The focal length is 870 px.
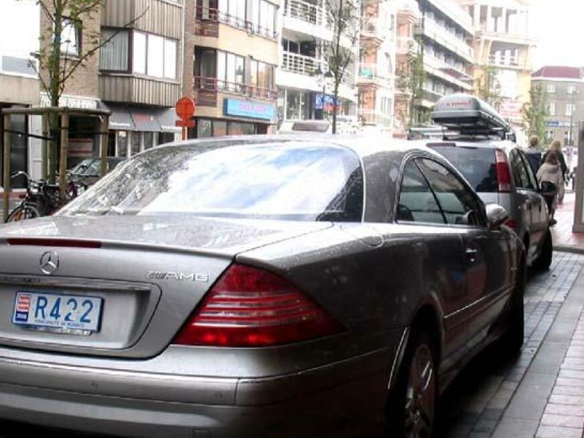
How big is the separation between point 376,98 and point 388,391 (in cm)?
6711

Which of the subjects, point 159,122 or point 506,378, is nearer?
point 506,378

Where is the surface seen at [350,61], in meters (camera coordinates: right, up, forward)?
(2.61, 7.05, 39.30)

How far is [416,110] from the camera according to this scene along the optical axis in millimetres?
67155

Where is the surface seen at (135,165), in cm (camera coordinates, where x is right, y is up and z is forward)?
(-84, 29, 469)

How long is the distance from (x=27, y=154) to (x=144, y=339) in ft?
94.7

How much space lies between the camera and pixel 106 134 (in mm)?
12825

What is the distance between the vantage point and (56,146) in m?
15.6

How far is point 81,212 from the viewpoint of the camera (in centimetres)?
415

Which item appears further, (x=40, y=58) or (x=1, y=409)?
(x=40, y=58)

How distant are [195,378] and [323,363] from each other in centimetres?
49

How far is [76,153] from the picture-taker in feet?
101

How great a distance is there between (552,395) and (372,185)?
2.28 metres

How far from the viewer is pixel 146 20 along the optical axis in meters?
35.8

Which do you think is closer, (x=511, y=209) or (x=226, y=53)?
(x=511, y=209)

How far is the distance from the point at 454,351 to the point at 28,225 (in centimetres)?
230

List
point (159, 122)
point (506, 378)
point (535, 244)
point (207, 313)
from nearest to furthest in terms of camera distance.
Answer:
point (207, 313) → point (506, 378) → point (535, 244) → point (159, 122)

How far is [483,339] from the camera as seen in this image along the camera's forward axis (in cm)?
549

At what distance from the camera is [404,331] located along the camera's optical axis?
3.73 metres

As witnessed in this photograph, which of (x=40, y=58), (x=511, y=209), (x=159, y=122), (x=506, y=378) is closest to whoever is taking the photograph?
(x=506, y=378)

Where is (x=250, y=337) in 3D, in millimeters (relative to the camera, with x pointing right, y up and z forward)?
(-140, -405, 2956)

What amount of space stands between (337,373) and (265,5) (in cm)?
4410

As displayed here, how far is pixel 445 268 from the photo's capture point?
14.6 ft
